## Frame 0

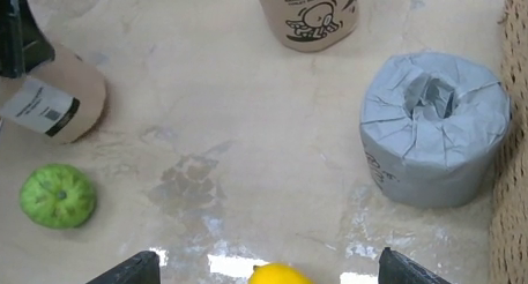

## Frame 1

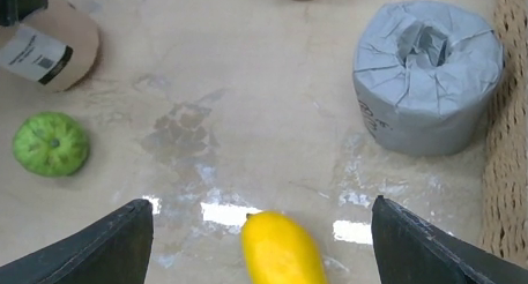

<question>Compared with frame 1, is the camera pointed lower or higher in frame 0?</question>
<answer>higher</answer>
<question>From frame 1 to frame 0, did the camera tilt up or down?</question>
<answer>up</answer>
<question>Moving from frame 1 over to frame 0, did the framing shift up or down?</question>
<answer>up</answer>
